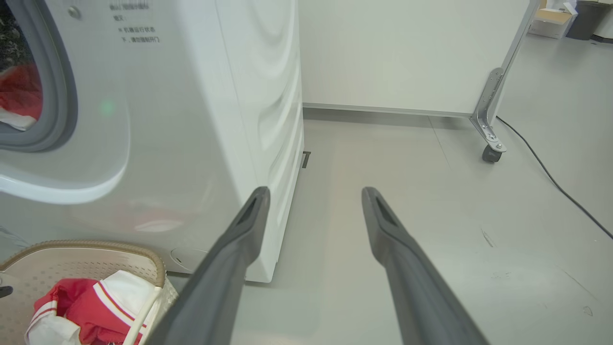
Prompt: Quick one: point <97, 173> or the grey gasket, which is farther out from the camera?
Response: point <97, 173>

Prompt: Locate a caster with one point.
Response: <491, 154>

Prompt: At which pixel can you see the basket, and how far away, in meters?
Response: <95, 245>, 0.375 meters

